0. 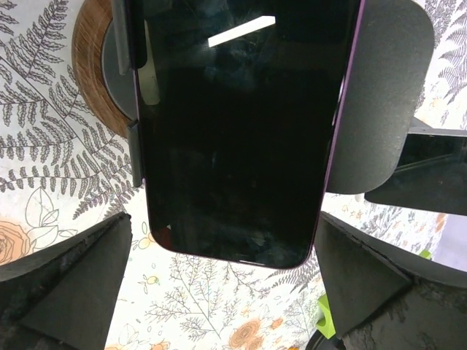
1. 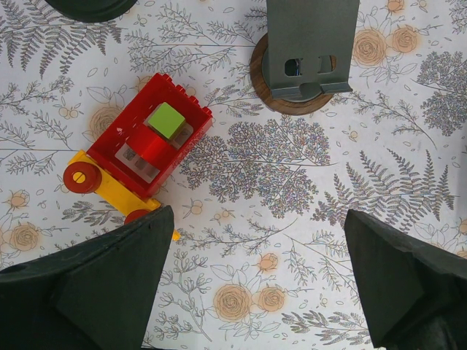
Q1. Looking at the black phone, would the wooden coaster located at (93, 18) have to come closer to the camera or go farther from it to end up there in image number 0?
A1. closer

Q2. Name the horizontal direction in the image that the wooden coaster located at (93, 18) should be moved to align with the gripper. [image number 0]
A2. right

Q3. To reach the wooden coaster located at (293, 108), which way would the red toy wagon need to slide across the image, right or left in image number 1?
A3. right

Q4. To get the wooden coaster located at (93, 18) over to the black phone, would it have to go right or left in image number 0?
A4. right

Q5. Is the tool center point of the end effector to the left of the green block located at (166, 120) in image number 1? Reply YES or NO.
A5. NO

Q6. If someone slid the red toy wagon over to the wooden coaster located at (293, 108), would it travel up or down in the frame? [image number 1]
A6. up

